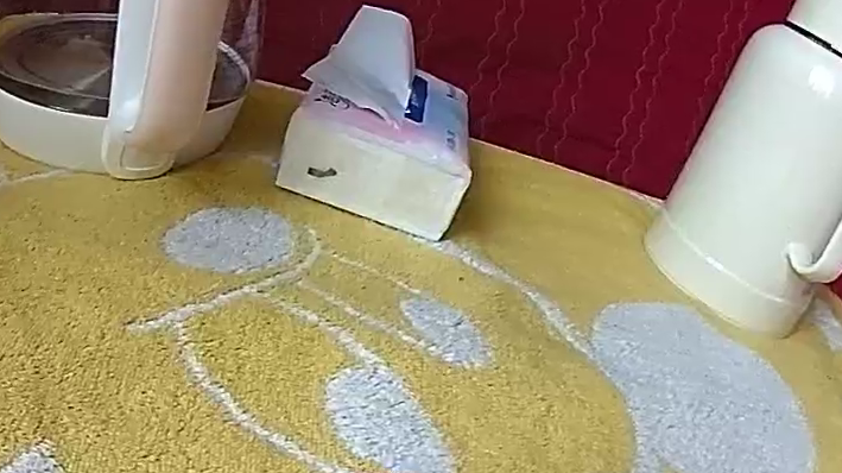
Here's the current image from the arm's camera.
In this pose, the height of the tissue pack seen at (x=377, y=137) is 6.5 centimeters.
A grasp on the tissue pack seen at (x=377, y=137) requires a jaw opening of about 8.6 centimeters.
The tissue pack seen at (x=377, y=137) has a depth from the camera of 34.6 centimeters.
